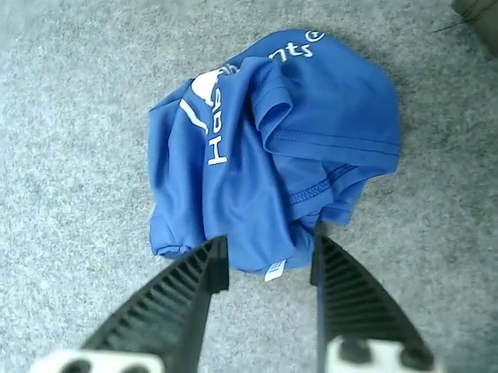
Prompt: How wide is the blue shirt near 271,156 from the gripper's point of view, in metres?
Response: 0.178 m

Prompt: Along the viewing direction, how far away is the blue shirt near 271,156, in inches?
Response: 9.1 in

